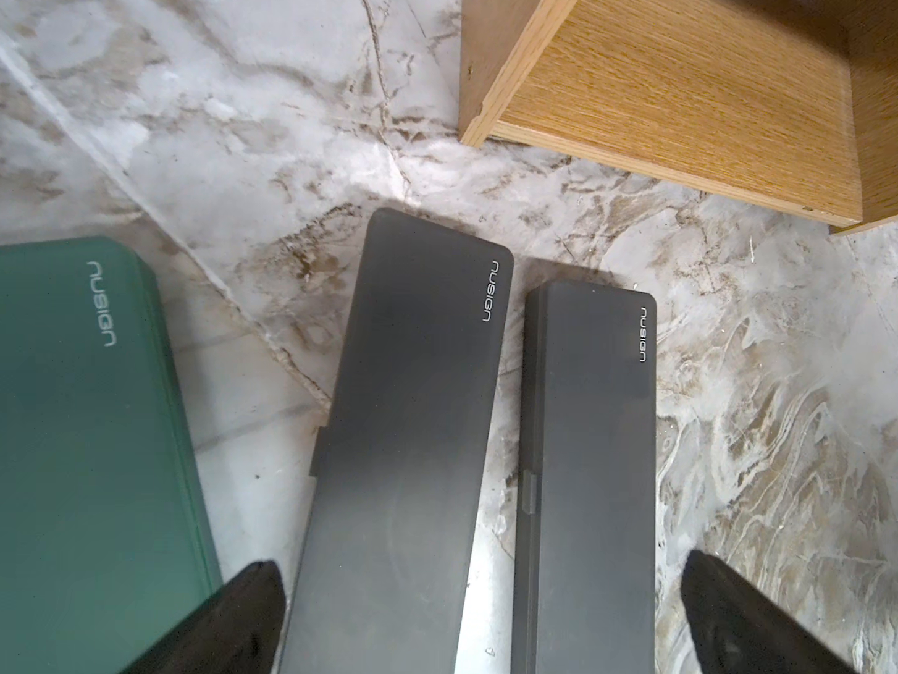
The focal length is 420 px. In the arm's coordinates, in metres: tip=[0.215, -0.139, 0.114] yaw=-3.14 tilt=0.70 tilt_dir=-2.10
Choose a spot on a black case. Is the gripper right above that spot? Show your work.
Black case: at (583, 631)
Spot straight below the gripper: (405, 499)
Gap right in the image ≈ 0.085 m
Gap up in the image ≈ -0.063 m
Image right, in the arm's axes = (cos(yaw), sin(yaw)) = (cos(-3.14), sin(-3.14)) = (-1.000, -0.002)
Image up, in the arm's axes = (-sin(yaw), cos(yaw)) = (0.002, -1.000)
Move = gap right * image right + gap up * image up = 0.085 * (-1.000, -0.002) + (-0.063) * (0.002, -1.000) = (-0.085, 0.063) m
New position = tip + move = (0.215, -0.139) + (-0.085, 0.063) = (0.130, -0.076) m
Distance to move = sqrt((-0.085)^2 + 0.063^2) = 0.106 m
Lined up (within 0.02 m)? 0.106 >= 0.02, so no
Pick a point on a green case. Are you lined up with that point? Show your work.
Green case: at (55, 548)
Spot straight below the gripper: (405, 499)
Gap right in the image ≈ -0.109 m
Gap up in the image ≈ -0.005 m
Image right, in the arm's axes = (cos(yaw), sin(yaw)) = (cos(-3.14), sin(-3.14)) = (-1.000, -0.002)
Image up, in the arm's axes = (-sin(yaw), cos(yaw)) = (0.002, -1.000)
Move = gap right * image right + gap up * image up = -0.109 * (-1.000, -0.002) + (-0.005) * (0.002, -1.000) = (0.109, 0.005) m
New position = tip + move = (0.215, -0.139) + (0.109, 0.005) = (0.324, -0.134) m
Distance to move = sqrt(0.109^2 + 0.005^2) = 0.109 m
Lined up (within 0.02 m)? 0.109 >= 0.02, so no
